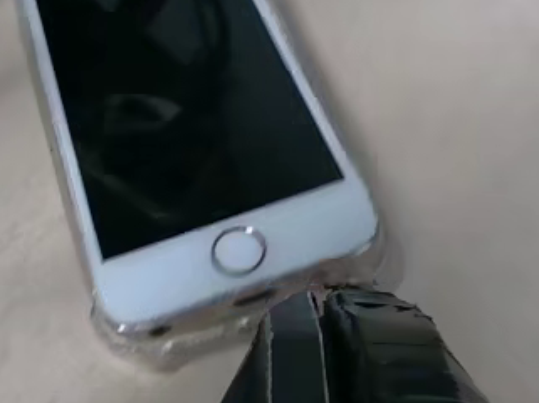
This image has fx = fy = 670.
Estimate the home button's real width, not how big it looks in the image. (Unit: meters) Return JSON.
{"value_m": 0.010}
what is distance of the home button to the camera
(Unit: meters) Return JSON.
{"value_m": 0.127}
